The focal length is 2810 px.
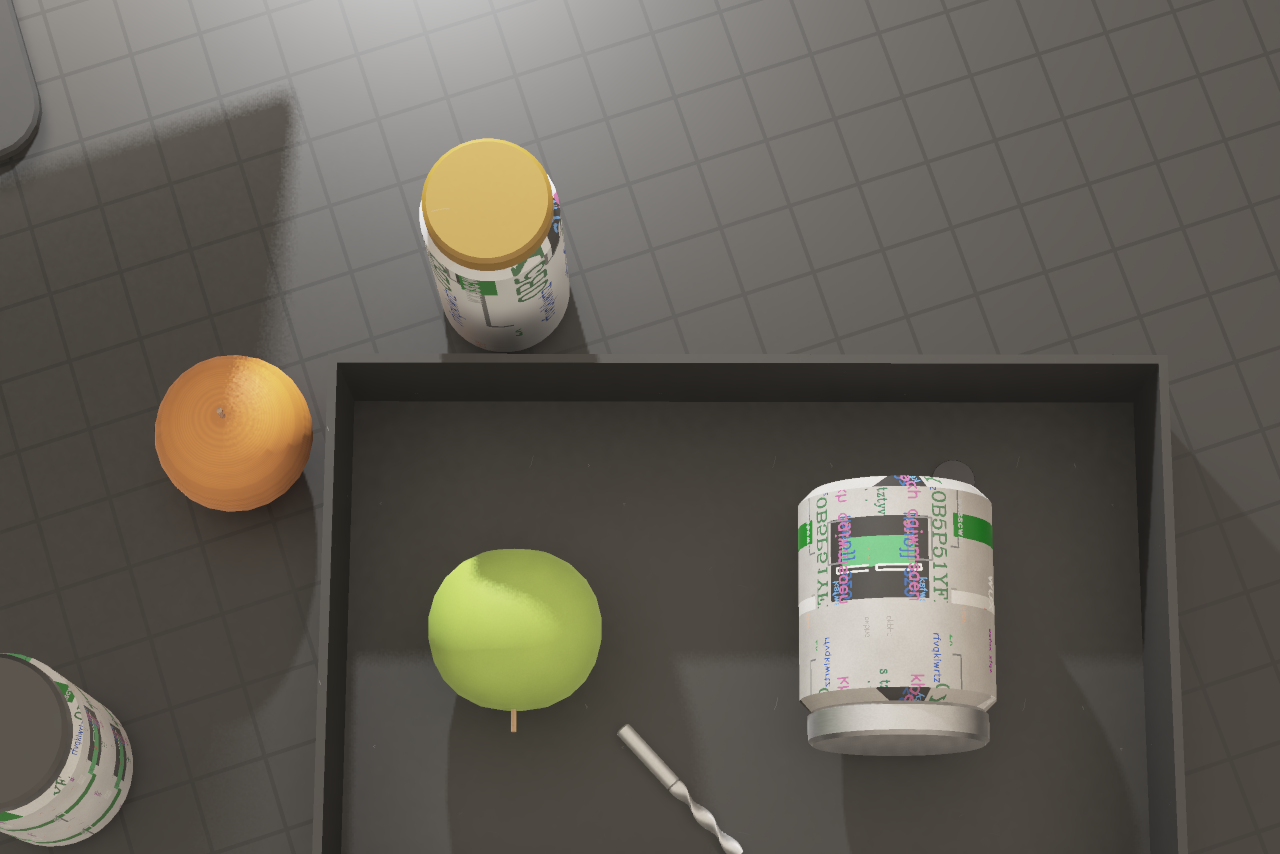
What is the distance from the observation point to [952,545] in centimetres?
124.2

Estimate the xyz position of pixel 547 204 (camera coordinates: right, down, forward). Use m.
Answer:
(-0.040, -0.096, 1.219)

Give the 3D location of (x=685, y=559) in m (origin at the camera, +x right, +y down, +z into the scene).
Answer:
(0.021, 0.062, 1.325)

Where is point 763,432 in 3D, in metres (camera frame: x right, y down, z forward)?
(0.059, 0.003, 1.339)

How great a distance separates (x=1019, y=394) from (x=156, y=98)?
446 millimetres

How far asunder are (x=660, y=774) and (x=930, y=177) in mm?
320

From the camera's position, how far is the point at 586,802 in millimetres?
1299

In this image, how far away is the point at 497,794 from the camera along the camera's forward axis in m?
1.300

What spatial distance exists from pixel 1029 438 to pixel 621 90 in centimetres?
26.3

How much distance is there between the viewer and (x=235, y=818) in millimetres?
1302

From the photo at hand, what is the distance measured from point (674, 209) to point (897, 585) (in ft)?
0.795

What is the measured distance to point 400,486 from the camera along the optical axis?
1.335m

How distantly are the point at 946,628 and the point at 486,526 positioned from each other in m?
0.233

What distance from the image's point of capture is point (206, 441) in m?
1.277

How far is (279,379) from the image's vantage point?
129.7cm

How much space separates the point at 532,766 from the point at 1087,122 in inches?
16.31

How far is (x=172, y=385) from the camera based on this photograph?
130.1 centimetres

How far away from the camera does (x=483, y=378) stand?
1.302 metres
